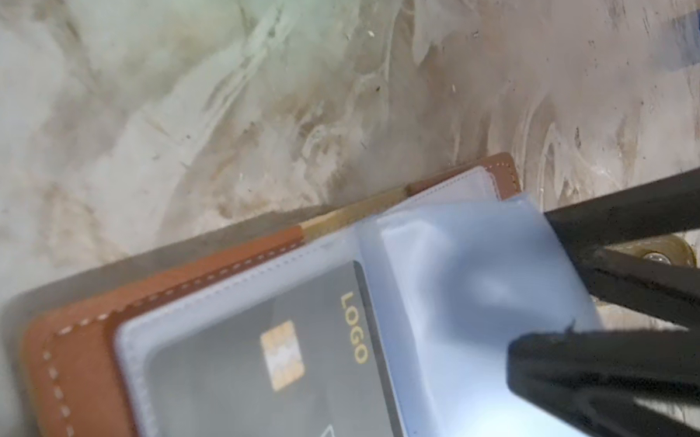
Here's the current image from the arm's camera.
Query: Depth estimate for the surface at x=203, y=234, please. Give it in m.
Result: 0.10m
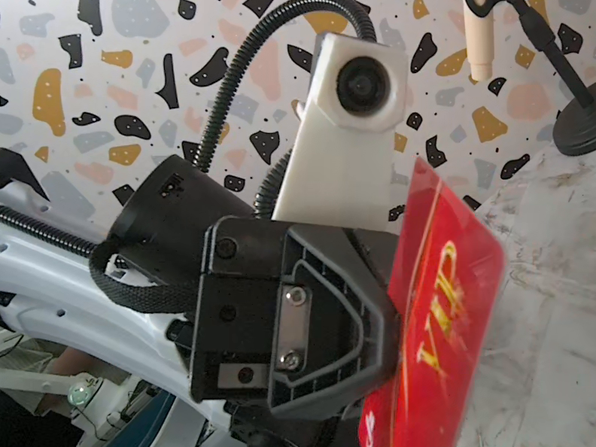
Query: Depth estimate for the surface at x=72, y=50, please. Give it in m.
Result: 0.69m
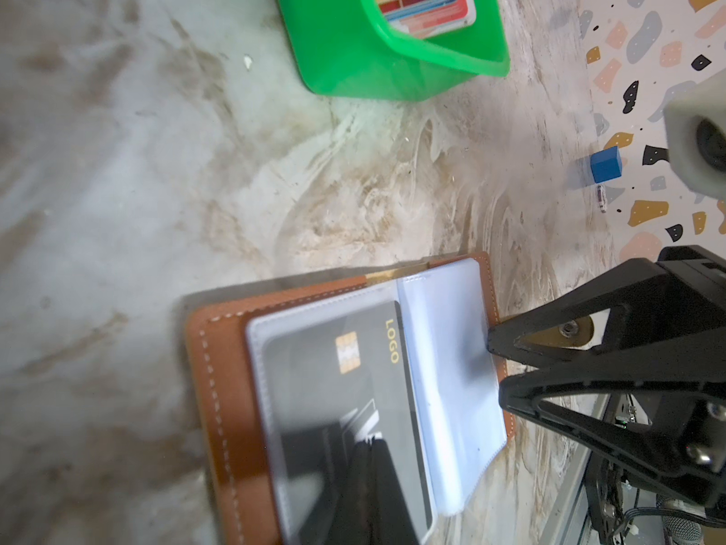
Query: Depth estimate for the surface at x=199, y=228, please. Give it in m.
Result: 0.08m
